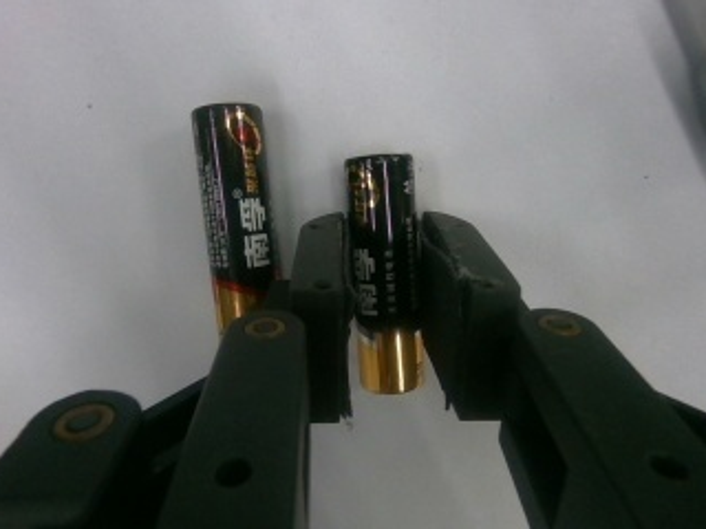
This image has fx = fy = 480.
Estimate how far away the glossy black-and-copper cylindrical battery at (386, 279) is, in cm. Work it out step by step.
True size: about 4.5 cm
Opposite edges: (379, 155), (394, 392)
Size in pixels = sqrt((394 - 379)^2 + (392 - 155)^2) = 237 px
Depth = focal length * true size / size in pixels = 480 * 4.5 / 237 = 9.1 cm
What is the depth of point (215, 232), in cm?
9.6
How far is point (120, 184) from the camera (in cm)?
10.6
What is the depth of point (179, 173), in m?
0.10
